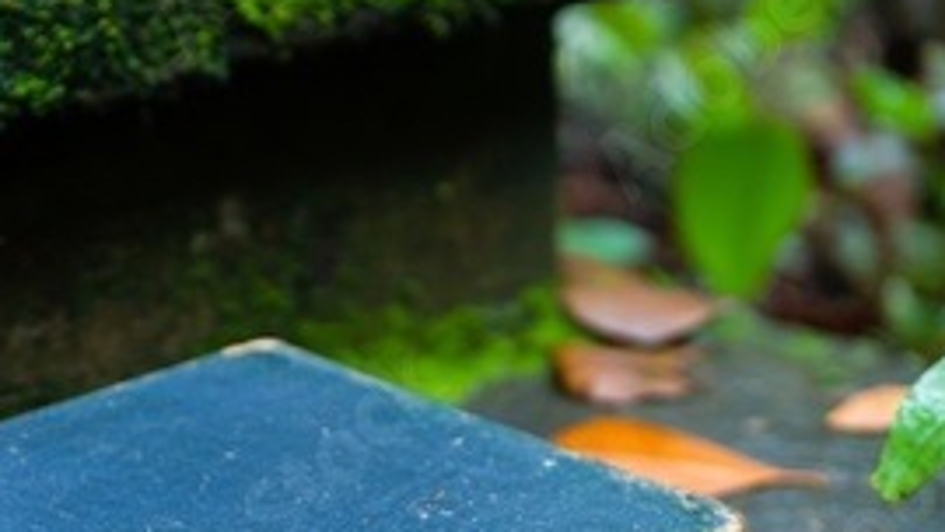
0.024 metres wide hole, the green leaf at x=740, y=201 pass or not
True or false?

False.

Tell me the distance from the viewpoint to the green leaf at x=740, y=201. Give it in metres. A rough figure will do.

0.90 metres.

